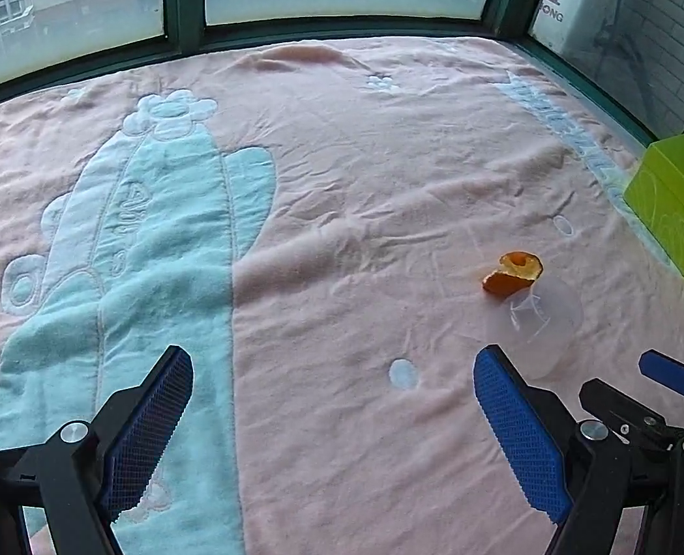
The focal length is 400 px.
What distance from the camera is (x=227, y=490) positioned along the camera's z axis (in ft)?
0.613

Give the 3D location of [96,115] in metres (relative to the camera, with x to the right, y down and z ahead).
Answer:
(-0.261, -0.167, 0.342)

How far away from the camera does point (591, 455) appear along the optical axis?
0.219 feet

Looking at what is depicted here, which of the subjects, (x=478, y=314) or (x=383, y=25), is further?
(x=383, y=25)

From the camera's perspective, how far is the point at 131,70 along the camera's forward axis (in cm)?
39.9

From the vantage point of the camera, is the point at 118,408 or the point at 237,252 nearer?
the point at 118,408

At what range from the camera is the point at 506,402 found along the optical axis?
98 millimetres

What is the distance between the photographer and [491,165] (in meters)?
0.381

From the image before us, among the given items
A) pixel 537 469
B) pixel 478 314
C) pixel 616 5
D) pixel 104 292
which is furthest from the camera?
pixel 616 5

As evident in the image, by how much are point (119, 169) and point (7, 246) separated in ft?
0.404

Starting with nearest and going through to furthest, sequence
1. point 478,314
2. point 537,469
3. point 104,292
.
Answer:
point 537,469, point 104,292, point 478,314

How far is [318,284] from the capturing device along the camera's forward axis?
270 mm

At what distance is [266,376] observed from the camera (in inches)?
9.01

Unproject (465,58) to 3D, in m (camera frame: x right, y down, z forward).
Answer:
(0.201, -0.343, 0.548)

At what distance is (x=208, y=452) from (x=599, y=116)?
0.705m

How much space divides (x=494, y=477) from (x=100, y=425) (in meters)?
0.216

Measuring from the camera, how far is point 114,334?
224 millimetres

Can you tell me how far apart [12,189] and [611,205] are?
63.0 centimetres

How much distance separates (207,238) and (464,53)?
1.740ft

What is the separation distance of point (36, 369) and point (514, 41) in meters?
0.912

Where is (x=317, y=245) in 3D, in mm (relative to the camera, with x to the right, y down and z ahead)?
(-18, -23, 286)

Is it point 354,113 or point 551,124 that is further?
point 551,124

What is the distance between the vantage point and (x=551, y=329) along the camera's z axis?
27.5cm
